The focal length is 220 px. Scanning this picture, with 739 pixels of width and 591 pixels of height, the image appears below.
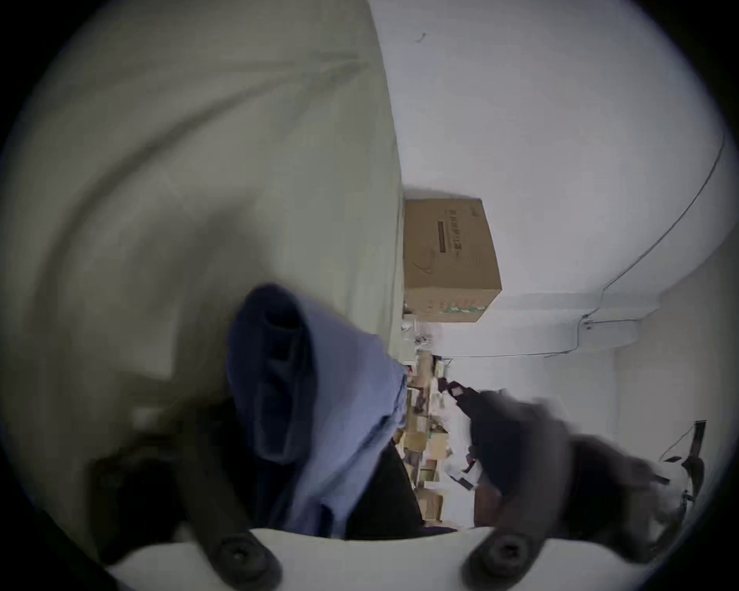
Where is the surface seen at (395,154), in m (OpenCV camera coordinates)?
(0.104, -0.573, 0.779)

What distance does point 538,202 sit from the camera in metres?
1.054

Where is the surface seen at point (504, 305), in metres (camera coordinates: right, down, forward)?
(1.545, 0.111, 2.231)

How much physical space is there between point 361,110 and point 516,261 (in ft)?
6.109

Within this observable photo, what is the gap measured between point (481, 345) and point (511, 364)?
653 millimetres

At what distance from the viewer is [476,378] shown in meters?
2.789

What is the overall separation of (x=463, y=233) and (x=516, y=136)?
60.4cm

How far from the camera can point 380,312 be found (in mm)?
442

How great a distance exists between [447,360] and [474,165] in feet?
8.603

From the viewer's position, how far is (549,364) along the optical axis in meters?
2.601

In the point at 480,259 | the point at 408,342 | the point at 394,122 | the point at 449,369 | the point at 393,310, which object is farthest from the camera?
the point at 449,369

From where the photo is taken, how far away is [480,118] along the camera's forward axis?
0.710m

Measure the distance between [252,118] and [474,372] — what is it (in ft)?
11.069

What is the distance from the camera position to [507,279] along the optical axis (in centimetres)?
188.7

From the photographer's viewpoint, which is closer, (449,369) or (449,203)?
(449,203)

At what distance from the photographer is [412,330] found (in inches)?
48.20

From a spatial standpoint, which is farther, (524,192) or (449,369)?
(449,369)

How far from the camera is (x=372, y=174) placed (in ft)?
1.143

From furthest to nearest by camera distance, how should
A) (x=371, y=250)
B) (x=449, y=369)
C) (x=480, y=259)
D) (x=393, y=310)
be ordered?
(x=449, y=369) → (x=480, y=259) → (x=393, y=310) → (x=371, y=250)

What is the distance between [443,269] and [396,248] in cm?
37.5

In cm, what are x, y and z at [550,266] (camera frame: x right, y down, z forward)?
(165.1, -26.6, 157.6)

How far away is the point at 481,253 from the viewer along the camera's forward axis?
3.352 ft
